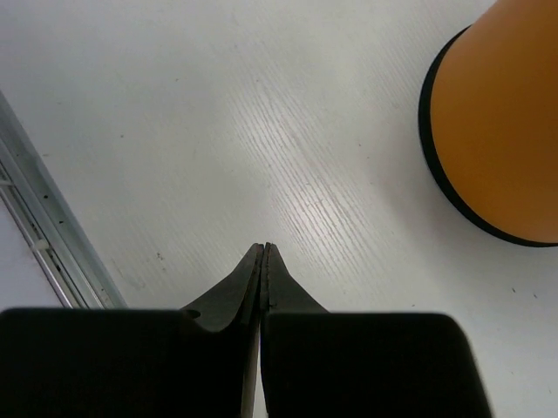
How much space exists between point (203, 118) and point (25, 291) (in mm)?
203

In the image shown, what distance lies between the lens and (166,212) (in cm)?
29.2

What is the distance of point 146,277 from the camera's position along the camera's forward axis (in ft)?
0.936

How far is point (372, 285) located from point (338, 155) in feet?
0.394

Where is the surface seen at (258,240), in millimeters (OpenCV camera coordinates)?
(-18, 23, 297)

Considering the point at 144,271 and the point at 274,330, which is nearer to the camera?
the point at 274,330

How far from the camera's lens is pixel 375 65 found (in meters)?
0.321

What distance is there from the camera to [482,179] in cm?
26.9

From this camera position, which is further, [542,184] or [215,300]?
[542,184]

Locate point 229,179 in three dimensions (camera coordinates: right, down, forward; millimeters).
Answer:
(-43, -30, 299)

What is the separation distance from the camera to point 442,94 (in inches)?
11.47

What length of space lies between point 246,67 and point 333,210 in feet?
0.500

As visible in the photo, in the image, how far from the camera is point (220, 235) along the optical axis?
29.4 cm

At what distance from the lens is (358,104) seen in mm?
316

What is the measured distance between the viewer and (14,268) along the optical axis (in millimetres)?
271

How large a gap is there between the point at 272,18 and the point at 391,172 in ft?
0.597

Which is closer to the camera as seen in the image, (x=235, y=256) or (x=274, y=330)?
(x=274, y=330)
